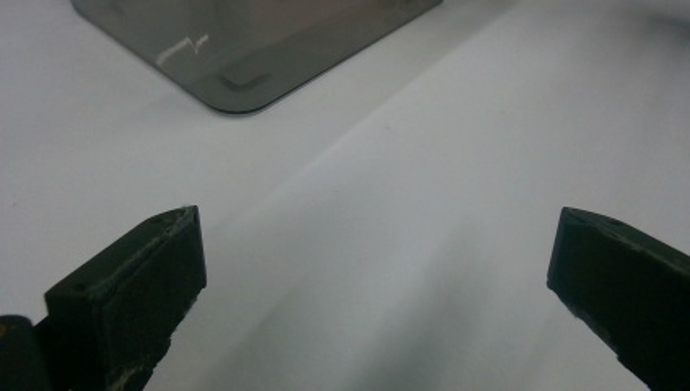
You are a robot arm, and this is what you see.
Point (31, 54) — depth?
0.190 m

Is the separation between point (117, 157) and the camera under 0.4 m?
yes

